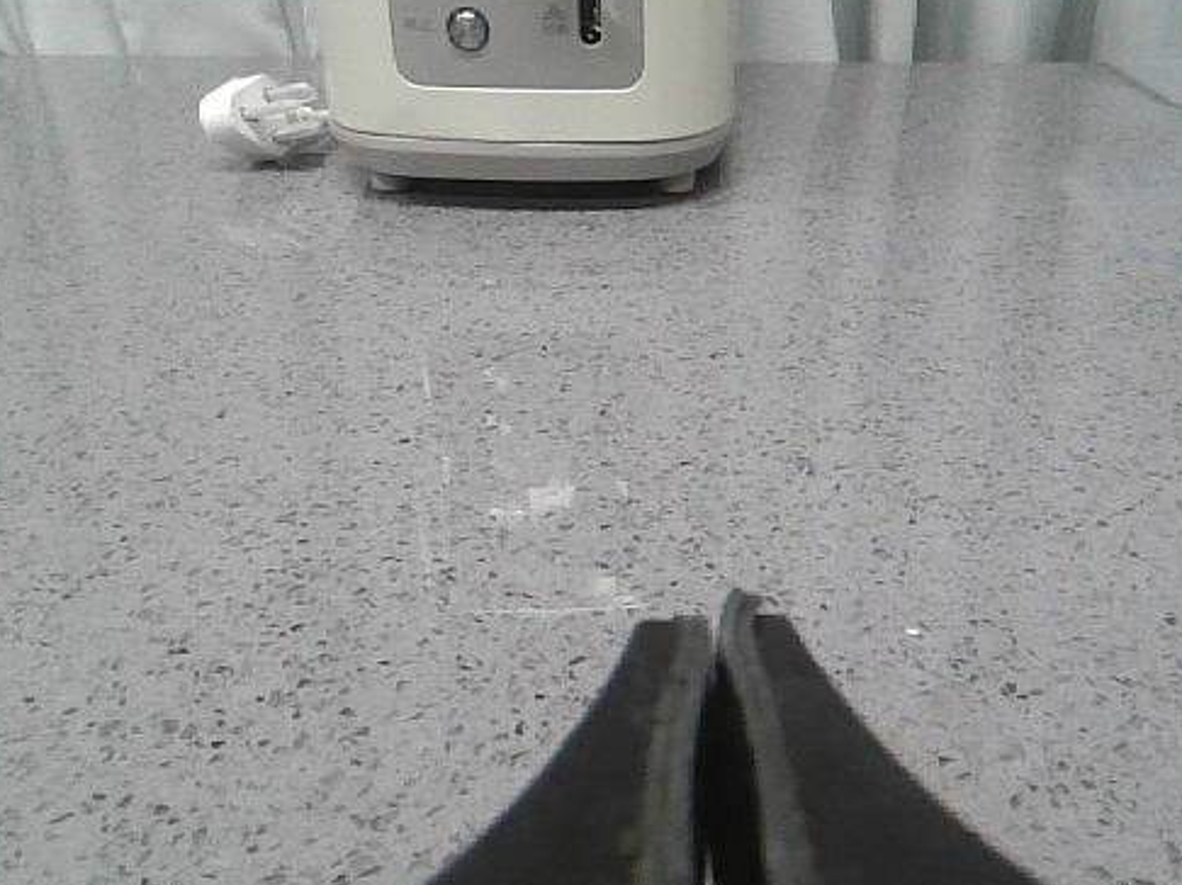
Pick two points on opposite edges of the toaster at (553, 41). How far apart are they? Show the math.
True span ≈ 13.9 cm
Edge pixels: (322, 41), (730, 41)
Span in the image = 730 - 322 = 408 px
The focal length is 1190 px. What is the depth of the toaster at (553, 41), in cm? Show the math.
Depth = focal length × true span / span in the image = 1190 × 13.9 / 408 = 40.5 cm
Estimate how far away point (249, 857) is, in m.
0.176
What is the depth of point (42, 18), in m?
0.626
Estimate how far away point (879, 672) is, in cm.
21.4
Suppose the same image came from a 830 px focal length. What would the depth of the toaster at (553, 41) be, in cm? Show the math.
Depth = focal length × true span / span in the image = 830 × 13.9 / 408 = 28.3 cm
